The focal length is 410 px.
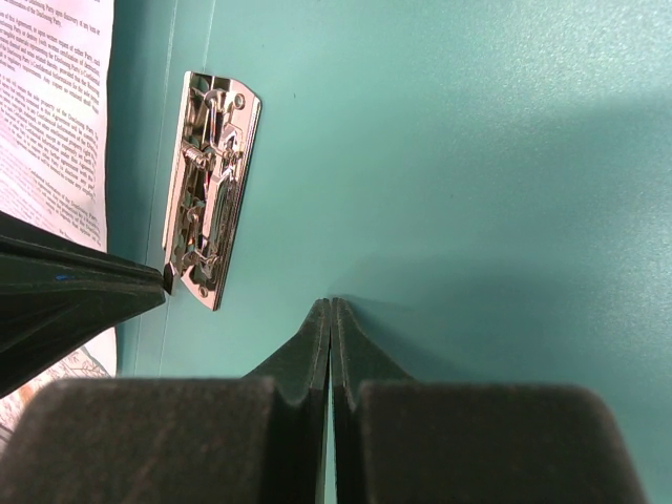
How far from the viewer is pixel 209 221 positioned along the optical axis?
17.2cm

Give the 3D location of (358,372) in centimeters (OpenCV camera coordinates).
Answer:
(0.4, 2.3, 8.2)

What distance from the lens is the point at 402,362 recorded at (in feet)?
0.460

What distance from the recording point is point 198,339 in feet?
0.654

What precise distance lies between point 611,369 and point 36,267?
0.182 metres

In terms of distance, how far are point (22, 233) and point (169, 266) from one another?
0.061 meters

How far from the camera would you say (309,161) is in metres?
0.141

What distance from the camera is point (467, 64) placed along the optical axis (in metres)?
0.107

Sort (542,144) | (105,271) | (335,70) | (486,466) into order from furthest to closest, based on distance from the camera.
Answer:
(105,271) → (335,70) → (542,144) → (486,466)

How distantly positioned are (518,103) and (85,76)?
200 mm

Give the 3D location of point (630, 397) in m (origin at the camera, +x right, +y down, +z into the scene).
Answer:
(0.076, 0.036, 0.106)

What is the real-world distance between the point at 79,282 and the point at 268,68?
10.6 cm

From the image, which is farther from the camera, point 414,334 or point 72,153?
point 72,153

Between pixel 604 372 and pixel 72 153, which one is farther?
pixel 72 153

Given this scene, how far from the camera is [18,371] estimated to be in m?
0.156

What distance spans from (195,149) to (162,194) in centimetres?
3.3

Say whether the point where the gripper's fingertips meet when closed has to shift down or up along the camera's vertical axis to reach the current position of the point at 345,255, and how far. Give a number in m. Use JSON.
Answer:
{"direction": "up", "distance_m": 0.019}

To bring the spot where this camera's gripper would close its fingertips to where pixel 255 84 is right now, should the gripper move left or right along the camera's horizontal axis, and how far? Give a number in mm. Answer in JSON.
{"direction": "left", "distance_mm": 27}

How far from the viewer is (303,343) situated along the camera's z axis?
3.91 inches

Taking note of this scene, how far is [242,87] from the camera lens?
149 millimetres

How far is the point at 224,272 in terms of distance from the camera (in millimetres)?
175

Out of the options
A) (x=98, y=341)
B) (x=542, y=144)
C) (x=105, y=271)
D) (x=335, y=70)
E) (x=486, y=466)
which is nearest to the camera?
(x=486, y=466)

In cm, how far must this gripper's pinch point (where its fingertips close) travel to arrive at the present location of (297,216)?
3.6

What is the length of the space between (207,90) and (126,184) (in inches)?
2.95

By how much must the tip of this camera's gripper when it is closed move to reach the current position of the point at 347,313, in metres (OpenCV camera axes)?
(0.005, -0.002, -0.023)

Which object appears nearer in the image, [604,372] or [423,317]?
[604,372]

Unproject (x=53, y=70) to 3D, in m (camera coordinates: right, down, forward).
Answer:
(-0.148, -0.097, 0.214)
